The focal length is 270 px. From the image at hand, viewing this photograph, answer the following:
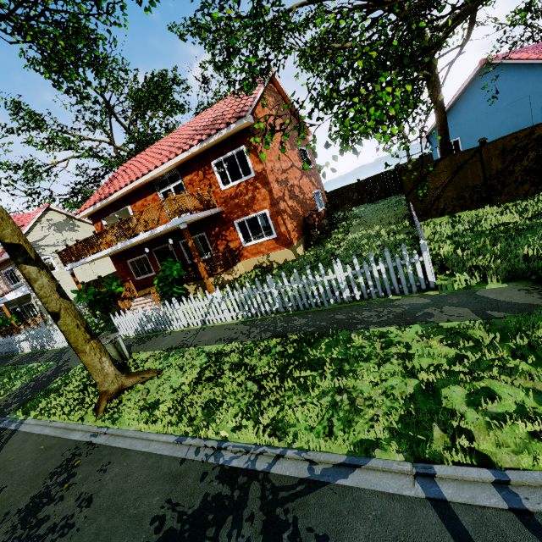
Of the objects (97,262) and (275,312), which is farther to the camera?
(97,262)

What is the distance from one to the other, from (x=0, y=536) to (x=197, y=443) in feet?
10.2

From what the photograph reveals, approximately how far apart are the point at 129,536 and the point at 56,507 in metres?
1.83

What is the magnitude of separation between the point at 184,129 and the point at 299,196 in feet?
27.5

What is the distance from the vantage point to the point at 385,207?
18531mm

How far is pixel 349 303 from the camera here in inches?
280

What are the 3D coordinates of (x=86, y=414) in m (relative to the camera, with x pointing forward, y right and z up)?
(6.69, -4.55, -3.54)

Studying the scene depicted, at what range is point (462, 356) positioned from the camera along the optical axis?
414cm

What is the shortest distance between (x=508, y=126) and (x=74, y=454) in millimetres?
26889

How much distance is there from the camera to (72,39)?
648 centimetres

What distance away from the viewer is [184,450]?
4.45 m

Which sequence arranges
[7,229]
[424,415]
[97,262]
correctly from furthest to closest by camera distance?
[97,262] > [7,229] > [424,415]

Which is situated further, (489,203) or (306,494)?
(489,203)

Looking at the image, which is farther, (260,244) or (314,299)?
(260,244)

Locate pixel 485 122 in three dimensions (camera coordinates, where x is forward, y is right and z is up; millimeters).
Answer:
(19062, 15101, 10455)

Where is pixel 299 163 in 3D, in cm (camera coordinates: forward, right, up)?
(1712, 179, 682)

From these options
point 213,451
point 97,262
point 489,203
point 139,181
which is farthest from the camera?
point 97,262

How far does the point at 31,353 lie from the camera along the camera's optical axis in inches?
609

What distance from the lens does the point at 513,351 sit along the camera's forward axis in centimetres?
387

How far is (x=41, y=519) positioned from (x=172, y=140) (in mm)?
17171

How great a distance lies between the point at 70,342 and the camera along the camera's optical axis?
645cm

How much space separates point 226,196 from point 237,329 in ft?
25.5

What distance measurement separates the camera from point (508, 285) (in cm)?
551
